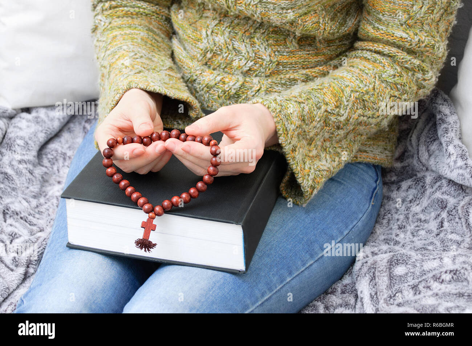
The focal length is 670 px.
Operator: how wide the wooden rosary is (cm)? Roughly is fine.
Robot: Edge to edge, the wooden rosary spans 11 centimetres.
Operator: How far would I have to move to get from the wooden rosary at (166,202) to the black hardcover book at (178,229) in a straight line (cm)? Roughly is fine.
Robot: The straight-line distance between the wooden rosary at (166,202) and the black hardcover book at (178,229) is 3 centimetres.
